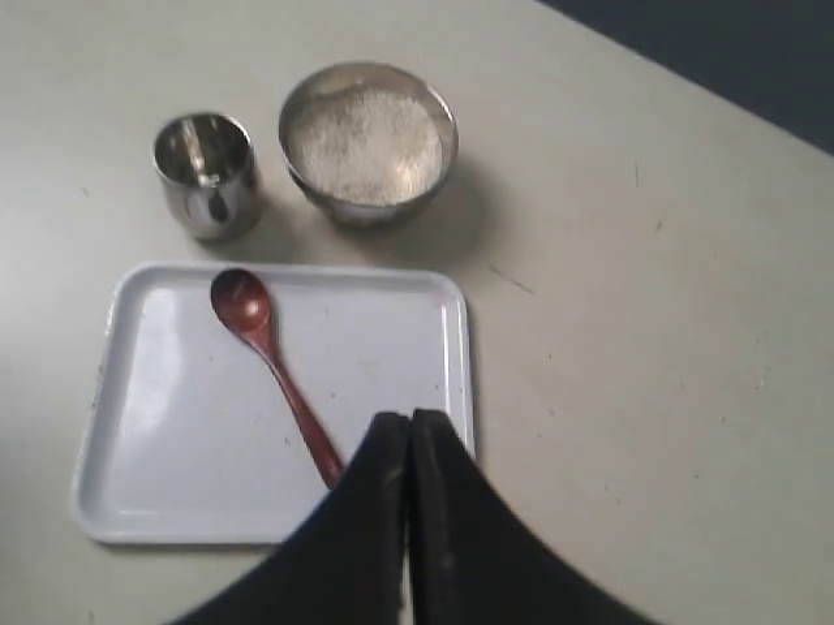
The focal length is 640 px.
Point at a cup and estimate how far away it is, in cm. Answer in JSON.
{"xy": [203, 155], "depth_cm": 49.1}
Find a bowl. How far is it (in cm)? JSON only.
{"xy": [366, 129], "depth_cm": 52.6}
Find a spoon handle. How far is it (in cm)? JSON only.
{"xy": [326, 456], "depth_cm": 43.6}
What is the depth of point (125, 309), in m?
0.471
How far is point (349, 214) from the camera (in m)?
0.472
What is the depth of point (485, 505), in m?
0.084
